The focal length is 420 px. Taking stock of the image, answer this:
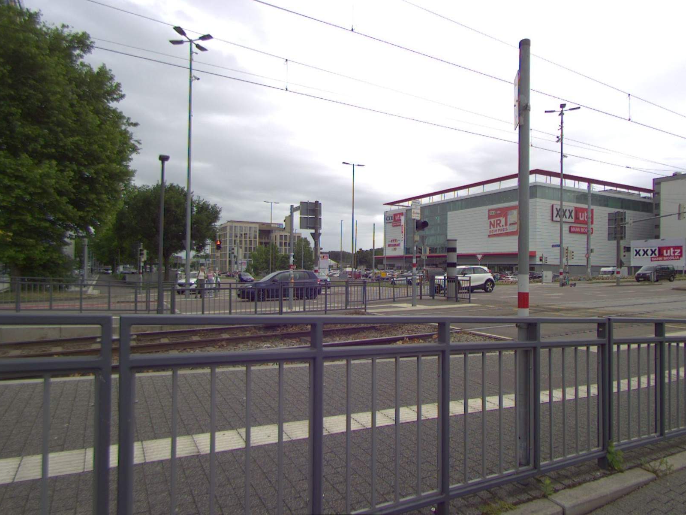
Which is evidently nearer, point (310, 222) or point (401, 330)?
point (401, 330)

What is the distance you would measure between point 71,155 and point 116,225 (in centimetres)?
2040

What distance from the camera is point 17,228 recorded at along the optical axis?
81.3ft

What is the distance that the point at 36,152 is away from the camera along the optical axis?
24.9 m

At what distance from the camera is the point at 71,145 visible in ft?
83.2

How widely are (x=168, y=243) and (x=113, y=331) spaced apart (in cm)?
3698

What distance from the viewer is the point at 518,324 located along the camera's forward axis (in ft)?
32.8

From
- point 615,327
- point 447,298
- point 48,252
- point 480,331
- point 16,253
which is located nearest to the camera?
point 480,331

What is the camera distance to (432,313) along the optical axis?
11709 mm

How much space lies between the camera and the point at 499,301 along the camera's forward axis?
1551 centimetres

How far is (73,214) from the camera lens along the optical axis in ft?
85.3

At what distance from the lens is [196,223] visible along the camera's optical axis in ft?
147

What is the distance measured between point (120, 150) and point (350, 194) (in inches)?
891

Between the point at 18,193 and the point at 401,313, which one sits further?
the point at 18,193

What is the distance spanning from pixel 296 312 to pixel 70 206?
64.6 feet

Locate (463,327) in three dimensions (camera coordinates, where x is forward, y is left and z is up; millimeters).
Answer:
(9394, -2692, -1503)

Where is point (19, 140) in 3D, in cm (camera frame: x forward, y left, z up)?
(2641, 1997, 691)

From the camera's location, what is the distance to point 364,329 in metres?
10.0

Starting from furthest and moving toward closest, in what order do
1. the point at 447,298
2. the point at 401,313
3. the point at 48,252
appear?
1. the point at 48,252
2. the point at 447,298
3. the point at 401,313

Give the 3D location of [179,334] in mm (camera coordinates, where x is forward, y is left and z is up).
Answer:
(9430, 3636, -1657)

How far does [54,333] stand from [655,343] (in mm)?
11903

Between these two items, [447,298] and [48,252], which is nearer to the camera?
[447,298]

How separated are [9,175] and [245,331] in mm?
24005
